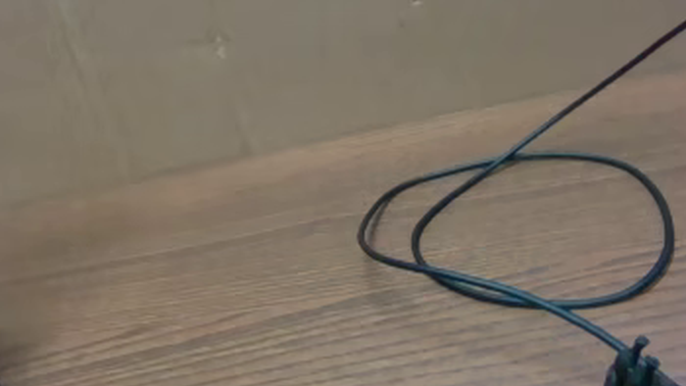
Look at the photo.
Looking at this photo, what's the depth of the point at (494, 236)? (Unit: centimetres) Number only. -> 43.2
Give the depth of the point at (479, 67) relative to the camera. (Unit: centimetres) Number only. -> 59.7
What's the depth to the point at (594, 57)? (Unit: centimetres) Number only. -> 58.7
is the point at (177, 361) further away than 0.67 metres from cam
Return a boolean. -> false
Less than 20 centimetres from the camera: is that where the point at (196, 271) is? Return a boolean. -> false
